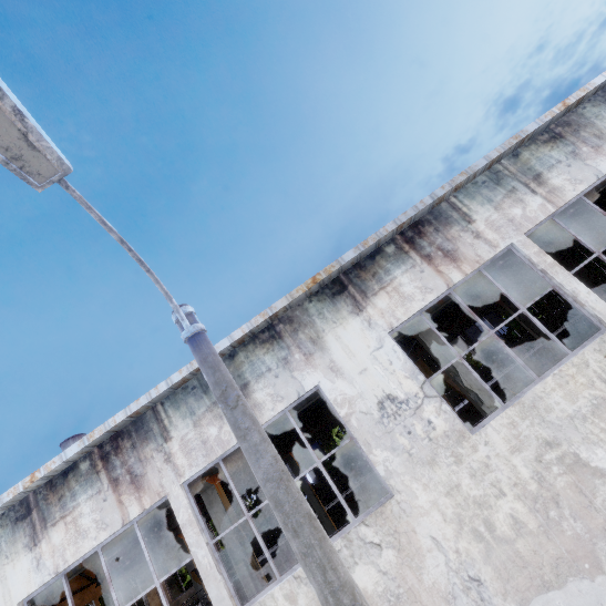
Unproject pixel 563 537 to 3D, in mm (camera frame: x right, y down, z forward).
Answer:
(4647, 4186, 6600)

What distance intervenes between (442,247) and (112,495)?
9.62 m

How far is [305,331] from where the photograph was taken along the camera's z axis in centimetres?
861

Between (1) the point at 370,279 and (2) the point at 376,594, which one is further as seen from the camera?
(1) the point at 370,279

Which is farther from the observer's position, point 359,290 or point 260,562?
point 260,562

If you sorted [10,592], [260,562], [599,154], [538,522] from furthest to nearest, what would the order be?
[260,562] → [599,154] → [10,592] → [538,522]

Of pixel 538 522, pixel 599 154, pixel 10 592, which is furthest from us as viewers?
pixel 599 154

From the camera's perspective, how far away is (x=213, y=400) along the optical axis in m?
8.41

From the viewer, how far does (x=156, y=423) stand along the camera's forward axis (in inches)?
332

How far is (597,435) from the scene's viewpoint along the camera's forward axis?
701 centimetres

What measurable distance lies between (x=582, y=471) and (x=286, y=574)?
5987 millimetres

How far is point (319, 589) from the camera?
3.10m

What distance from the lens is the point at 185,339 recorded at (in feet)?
13.5

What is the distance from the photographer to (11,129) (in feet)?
8.91

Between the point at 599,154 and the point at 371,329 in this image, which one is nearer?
the point at 371,329

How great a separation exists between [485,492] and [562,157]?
823cm

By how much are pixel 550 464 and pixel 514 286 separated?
19.6 meters

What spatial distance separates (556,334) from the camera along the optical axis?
22735mm

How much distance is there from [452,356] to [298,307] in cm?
511

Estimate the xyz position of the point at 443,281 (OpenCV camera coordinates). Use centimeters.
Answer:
(333, -51, 847)

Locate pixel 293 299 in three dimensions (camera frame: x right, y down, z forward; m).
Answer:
(-0.25, -0.09, 8.46)

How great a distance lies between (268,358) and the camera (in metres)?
8.53

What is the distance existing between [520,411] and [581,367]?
1.58 meters
